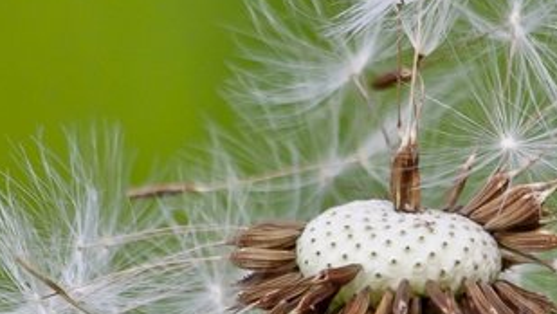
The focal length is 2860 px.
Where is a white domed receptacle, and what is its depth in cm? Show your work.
Position in the image: (399, 246)
Edges: (300, 239), (502, 255)
Span in pixels = sqrt((502 - 300)^2 + (255 - 239)^2) = 203 px
True span ≈ 1.0 cm
Distance from the camera = focal length * true span / span in pixels = 2860 * 1.0 / 203 = 14.1 cm
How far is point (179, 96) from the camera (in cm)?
21.7
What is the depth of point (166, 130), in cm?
21.6
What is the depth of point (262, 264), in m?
0.15
